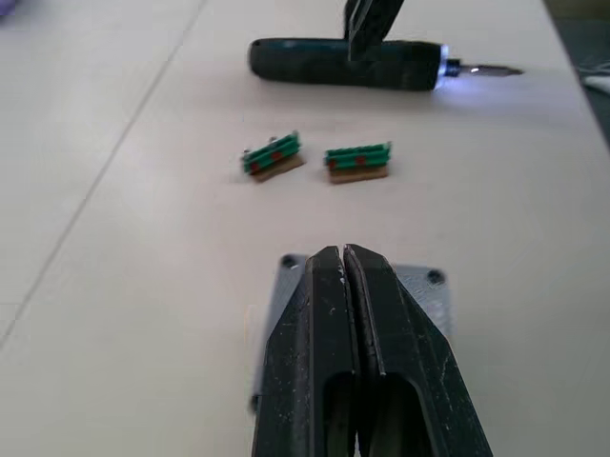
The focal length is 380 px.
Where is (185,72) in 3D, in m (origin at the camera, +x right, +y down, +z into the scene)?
(-0.117, -0.153, 0.366)

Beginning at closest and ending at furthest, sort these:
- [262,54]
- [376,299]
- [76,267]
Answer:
[376,299], [76,267], [262,54]

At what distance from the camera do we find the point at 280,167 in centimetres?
27.9

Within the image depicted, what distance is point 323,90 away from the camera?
32.5 cm

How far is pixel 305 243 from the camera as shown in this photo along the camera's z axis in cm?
23.9

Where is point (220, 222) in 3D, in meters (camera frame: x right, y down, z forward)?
(-0.057, -0.004, 0.254)

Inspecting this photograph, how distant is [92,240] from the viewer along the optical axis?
25.6cm

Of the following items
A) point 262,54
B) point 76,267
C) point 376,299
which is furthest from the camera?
point 262,54

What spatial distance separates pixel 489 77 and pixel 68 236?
14.10 inches

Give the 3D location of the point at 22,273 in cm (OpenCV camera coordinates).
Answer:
(-19.0, 3.1, 24.9)

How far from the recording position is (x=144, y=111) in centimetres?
33.7

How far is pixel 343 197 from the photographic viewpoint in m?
0.259

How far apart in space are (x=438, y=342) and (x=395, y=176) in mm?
213

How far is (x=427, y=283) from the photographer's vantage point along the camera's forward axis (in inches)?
5.87

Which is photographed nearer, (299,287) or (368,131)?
(299,287)

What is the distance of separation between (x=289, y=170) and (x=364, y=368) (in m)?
0.228

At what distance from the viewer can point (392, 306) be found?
0.217 feet

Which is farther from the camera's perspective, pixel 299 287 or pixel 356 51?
pixel 356 51

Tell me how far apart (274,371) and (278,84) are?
317 millimetres

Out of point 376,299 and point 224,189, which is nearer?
point 376,299

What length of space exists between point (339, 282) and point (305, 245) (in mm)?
164

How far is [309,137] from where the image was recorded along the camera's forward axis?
11.62 inches

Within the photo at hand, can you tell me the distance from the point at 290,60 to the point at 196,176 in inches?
5.12
